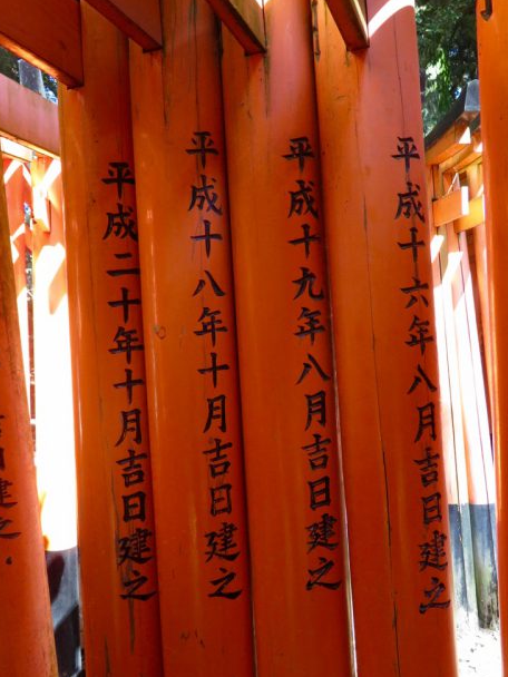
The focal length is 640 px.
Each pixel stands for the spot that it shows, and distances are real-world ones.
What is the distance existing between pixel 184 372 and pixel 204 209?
0.48 m

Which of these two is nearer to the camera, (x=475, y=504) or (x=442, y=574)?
(x=442, y=574)

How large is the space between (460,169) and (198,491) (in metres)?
4.98

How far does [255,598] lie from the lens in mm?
1890

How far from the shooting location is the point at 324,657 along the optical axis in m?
1.84

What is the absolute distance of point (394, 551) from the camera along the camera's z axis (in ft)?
5.98

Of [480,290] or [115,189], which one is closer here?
[115,189]

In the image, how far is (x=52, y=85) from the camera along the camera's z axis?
37.0 ft

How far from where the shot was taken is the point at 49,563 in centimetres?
551

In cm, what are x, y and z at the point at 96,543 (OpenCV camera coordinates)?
(-49, 64, 200)

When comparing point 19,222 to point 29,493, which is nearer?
point 29,493

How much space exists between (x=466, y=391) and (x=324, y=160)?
4.61 metres

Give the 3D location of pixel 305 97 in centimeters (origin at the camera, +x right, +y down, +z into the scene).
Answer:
(15, -70, 187)

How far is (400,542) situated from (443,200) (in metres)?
4.27

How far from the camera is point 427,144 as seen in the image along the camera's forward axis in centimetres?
538

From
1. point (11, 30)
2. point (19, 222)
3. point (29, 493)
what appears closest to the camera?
point (11, 30)

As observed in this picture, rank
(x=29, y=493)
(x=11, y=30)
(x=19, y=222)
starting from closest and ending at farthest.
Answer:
(x=11, y=30) < (x=29, y=493) < (x=19, y=222)

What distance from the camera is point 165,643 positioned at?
1.93 meters

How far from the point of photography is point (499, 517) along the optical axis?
1.83m

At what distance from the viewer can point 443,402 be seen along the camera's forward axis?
6.10m

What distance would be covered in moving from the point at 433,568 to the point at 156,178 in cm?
140

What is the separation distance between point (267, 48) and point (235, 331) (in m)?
0.82

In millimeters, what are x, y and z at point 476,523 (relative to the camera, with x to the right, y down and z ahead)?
(2175, 1816, 6154)
